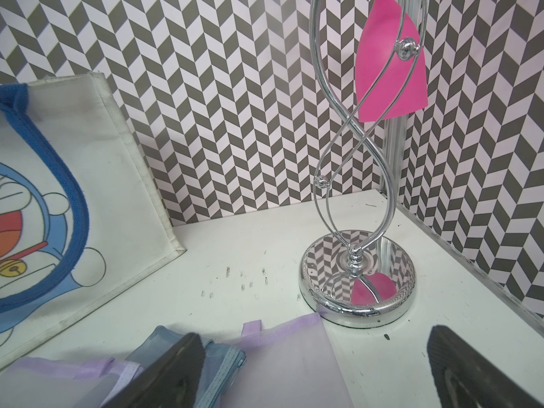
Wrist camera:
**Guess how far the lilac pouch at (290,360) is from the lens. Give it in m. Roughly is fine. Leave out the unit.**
0.20

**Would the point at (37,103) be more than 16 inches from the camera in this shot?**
No.

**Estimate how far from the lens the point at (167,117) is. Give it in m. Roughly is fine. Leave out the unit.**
0.44

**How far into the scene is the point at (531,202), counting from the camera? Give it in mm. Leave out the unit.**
236

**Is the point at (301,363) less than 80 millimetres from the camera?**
No.

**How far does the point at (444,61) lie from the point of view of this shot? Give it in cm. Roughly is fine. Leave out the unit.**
33

